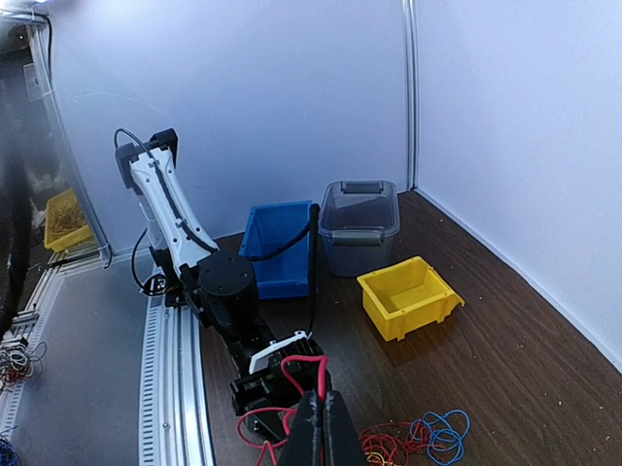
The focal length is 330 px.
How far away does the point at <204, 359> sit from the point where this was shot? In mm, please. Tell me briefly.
Seen from the camera, the point at <204, 359> lies at a depth of 564 mm.

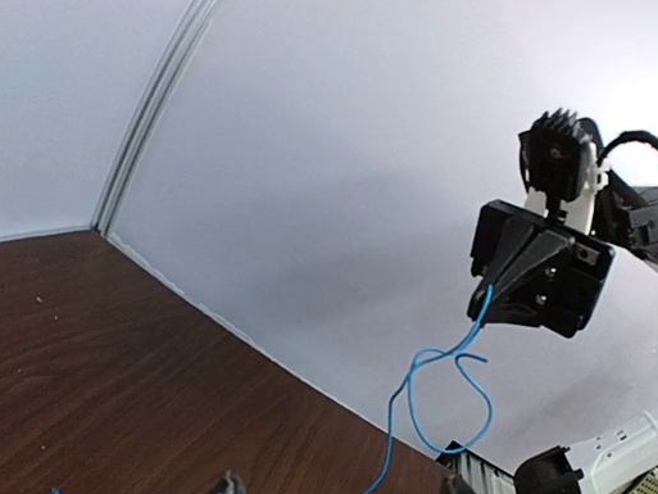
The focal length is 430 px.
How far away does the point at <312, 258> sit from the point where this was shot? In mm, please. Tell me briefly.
Seen from the camera, the point at <312, 258> lies at a depth of 636 mm.

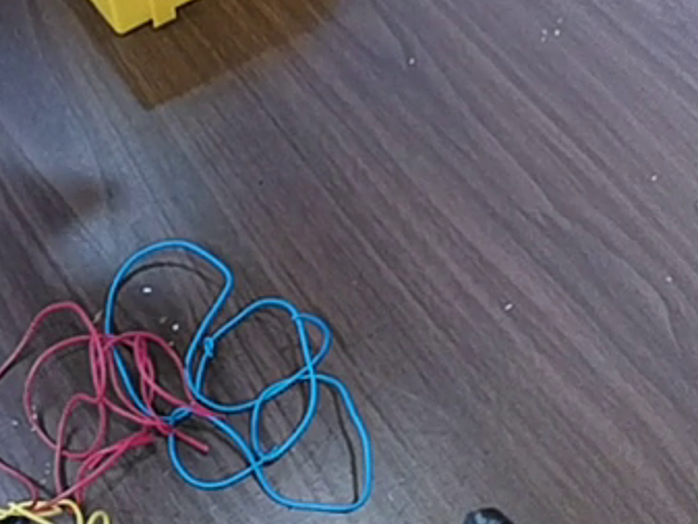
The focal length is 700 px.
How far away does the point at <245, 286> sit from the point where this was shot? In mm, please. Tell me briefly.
Seen from the camera, the point at <245, 286> lies at a depth of 308 mm.

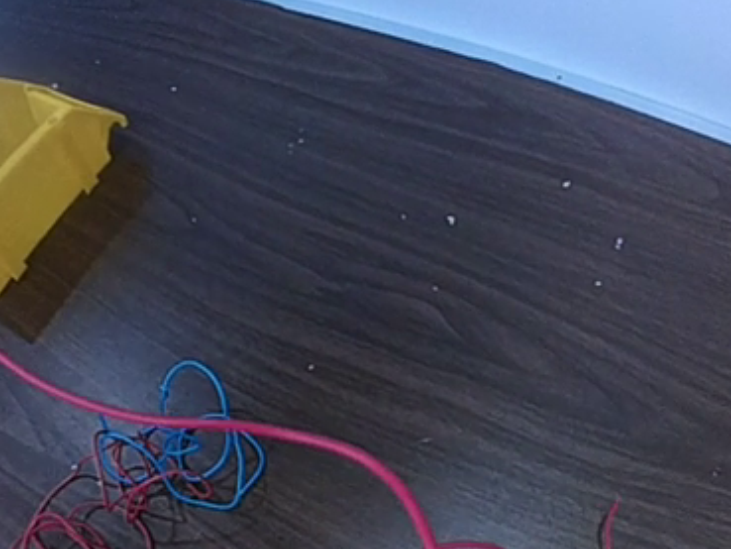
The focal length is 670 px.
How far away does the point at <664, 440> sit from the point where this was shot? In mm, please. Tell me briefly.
Seen from the camera, the point at <664, 440> lies at a depth of 345 mm.

